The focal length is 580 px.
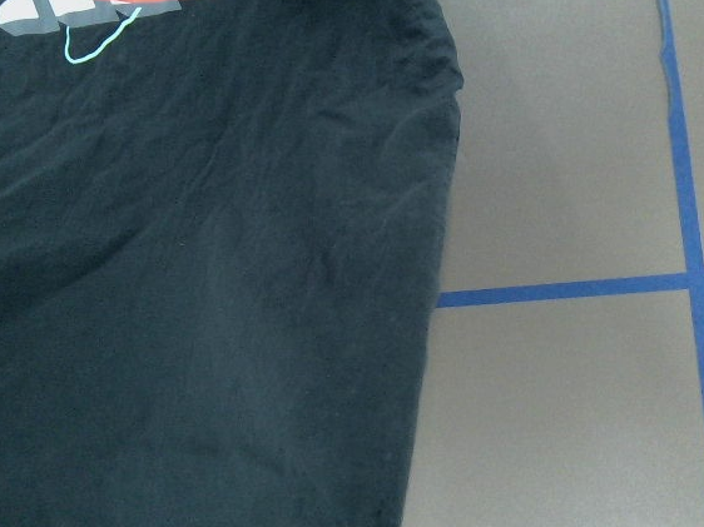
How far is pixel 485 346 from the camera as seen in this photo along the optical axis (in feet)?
1.222

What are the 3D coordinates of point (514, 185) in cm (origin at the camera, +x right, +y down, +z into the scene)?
(10.5, -5.0, 38.0)

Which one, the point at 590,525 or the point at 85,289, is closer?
the point at 590,525

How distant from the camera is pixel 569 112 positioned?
37.8cm

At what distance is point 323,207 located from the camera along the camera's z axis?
15.29 inches

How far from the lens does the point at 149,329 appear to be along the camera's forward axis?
1.285 feet

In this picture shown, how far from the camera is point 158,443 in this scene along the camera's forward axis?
1.206 feet

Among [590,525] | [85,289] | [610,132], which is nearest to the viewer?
[590,525]

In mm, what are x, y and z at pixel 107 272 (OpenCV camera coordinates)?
(-177, 6, 414)

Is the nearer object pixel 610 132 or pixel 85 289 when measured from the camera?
pixel 610 132

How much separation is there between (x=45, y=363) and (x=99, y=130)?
0.577ft

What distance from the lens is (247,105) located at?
41.4 cm

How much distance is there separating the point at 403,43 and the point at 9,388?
1.208 ft

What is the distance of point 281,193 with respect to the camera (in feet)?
1.304

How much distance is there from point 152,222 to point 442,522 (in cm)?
28.4

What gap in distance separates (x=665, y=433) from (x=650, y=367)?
40 mm

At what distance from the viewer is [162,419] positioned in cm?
37.2

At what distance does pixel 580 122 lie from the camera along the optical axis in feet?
1.236

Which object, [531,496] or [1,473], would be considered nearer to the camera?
[531,496]

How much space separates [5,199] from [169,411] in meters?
0.215

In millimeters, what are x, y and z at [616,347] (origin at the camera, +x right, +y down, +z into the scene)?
(161, 51, 357)

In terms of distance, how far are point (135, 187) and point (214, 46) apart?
11.8 centimetres

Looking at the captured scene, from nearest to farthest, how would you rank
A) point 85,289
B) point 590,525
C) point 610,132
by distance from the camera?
point 590,525 < point 610,132 < point 85,289
